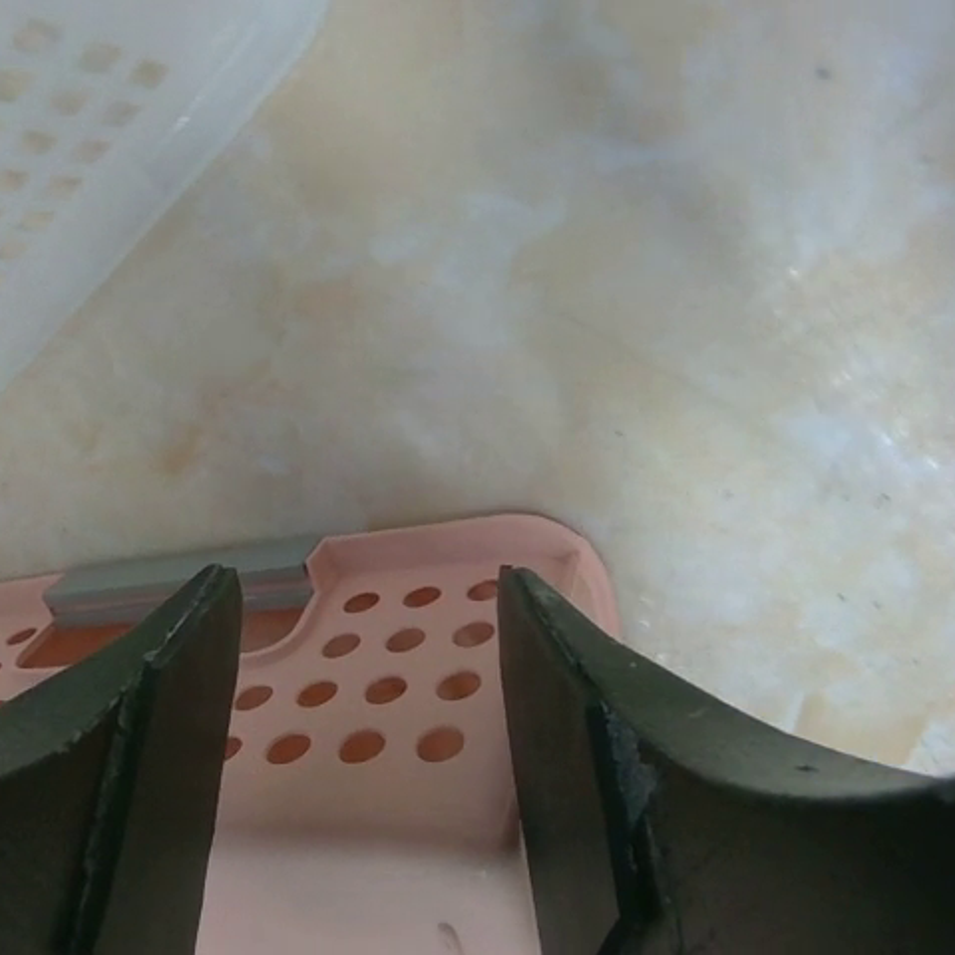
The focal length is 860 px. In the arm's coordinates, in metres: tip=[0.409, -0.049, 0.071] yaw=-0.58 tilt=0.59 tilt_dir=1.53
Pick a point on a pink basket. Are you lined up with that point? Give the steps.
Pink basket: pixel (367, 850)
Where the gripper would land: (442, 482)
Gap right in the picture ≈ 0.011 m (as if seen from straight overhead; perspective puts the point's pixel left of the landing spot)
Gap up in the picture ≈ -0.028 m
Picture right, in the arm's axes = (cos(yaw), sin(yaw)) = (cos(-0.58), sin(-0.58)) = (0.836, -0.548)
Picture up, in the arm's axes = (-sin(yaw), cos(yaw)) = (0.548, 0.836)
Move = gap right × picture right + gap up × picture up = 0.011 × (0.836, -0.548) + (-0.028) × (0.548, 0.836) = (-0.006, -0.029) m
New position = tip + move = (0.409, -0.049) + (-0.006, -0.029) = (0.403, -0.078) m
Distance to move = √((-0.006)² + (-0.029)²) = 0.030 m
Lined up (within 0.02 m)? 0.030 ≥ 0.02, so no
